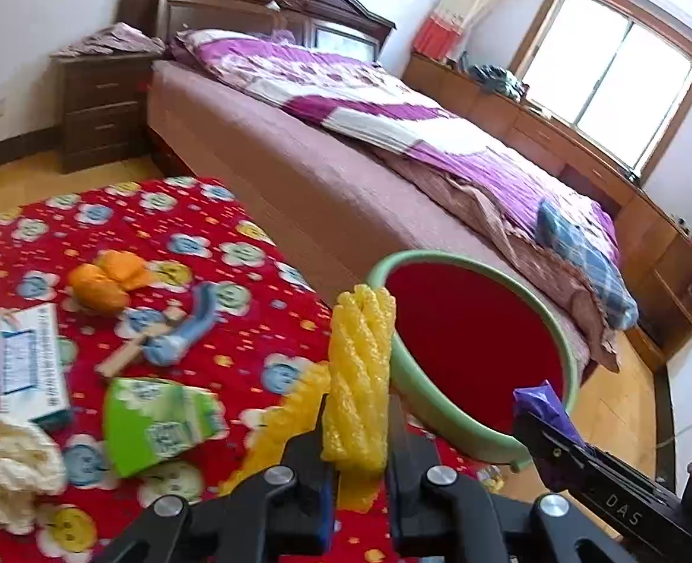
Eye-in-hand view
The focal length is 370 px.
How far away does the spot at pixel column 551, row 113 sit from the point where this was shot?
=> About 2630 millimeters
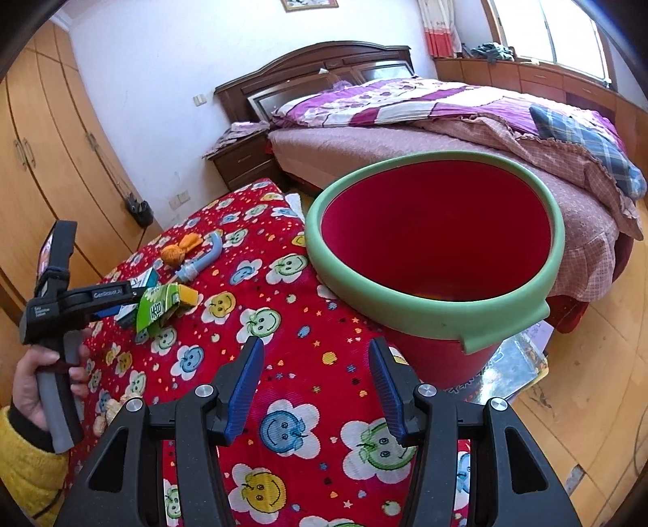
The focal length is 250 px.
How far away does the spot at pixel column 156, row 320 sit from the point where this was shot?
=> About 221 millimeters
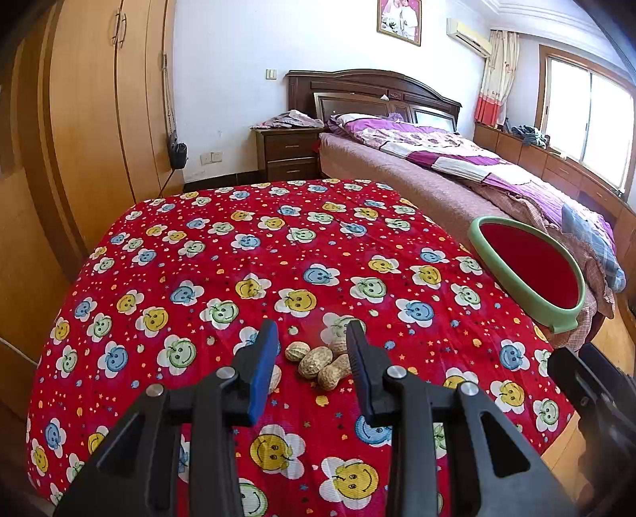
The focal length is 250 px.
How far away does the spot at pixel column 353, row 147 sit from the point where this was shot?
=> About 1369 millimeters
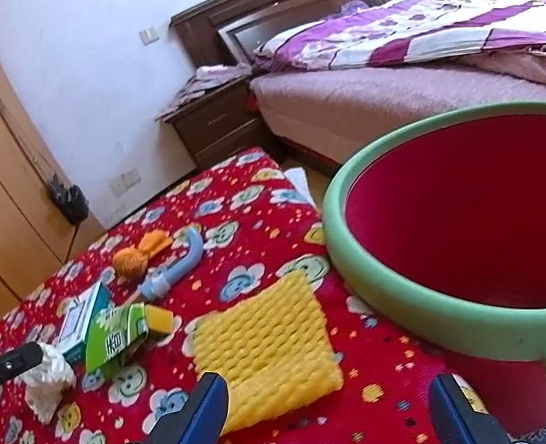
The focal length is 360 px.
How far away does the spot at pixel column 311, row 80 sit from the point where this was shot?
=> About 1260 millimeters
